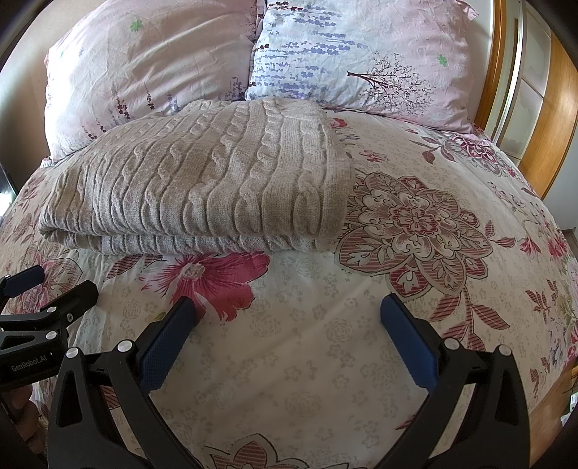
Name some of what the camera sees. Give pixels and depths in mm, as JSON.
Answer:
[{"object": "bedspread", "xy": [434, 289], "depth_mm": 110}]

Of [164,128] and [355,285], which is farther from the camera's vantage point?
[164,128]

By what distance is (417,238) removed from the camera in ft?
0.45

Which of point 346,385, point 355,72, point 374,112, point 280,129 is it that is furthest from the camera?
point 374,112

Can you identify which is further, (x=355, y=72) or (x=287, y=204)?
(x=355, y=72)

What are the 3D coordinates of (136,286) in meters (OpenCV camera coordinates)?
(-0.094, 0.032, 0.112)

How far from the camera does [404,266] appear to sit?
12.1 centimetres

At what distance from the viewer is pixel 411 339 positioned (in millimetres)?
72

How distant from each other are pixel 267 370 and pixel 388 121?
0.34 meters

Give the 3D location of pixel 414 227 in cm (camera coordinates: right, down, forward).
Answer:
(9.1, -0.5, 14.3)

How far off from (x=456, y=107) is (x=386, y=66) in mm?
148

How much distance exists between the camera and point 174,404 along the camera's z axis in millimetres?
70

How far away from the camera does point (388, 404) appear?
0.07 meters

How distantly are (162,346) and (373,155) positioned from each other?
0.23 meters

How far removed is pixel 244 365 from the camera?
0.09 m

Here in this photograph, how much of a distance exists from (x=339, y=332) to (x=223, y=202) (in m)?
0.08

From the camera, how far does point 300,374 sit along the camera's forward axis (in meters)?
0.08

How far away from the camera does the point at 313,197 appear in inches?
3.62
